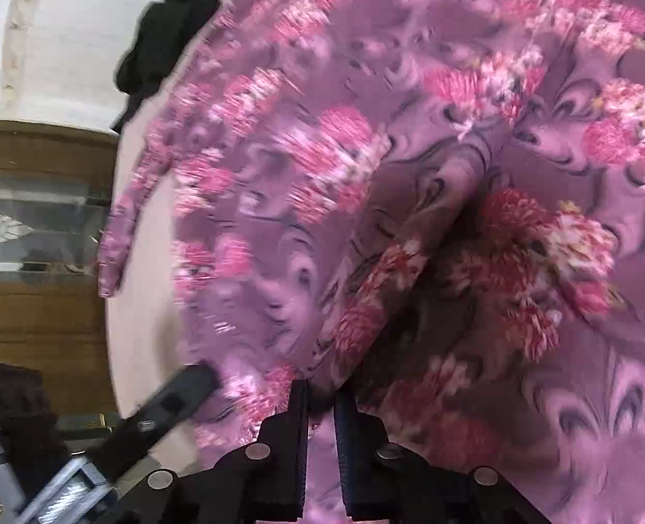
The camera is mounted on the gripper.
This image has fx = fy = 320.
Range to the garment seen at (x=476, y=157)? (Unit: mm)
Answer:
About 95 millimetres.
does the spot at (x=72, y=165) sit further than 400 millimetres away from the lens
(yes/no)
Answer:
Yes.
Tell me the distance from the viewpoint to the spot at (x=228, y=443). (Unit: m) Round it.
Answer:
Its depth is about 0.17 metres.
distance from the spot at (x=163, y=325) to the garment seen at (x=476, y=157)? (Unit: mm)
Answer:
About 305 millimetres apart.
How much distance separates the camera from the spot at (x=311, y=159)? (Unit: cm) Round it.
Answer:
It's 16 centimetres away.
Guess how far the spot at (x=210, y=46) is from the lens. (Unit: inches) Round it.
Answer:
Depth: 13 inches.
